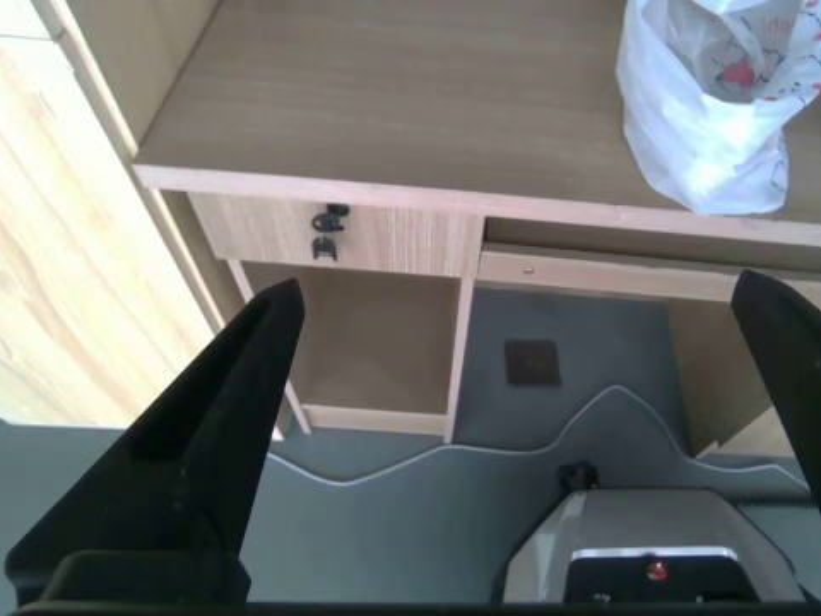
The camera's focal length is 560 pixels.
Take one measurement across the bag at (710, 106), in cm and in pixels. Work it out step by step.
Physical span ≈ 15.3 cm
Endpoints: (625, 106), (804, 106)
Span in pixels = 804 − 625 = 179 px
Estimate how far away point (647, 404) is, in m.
1.196
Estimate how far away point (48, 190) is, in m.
0.531
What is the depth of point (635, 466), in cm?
112.3
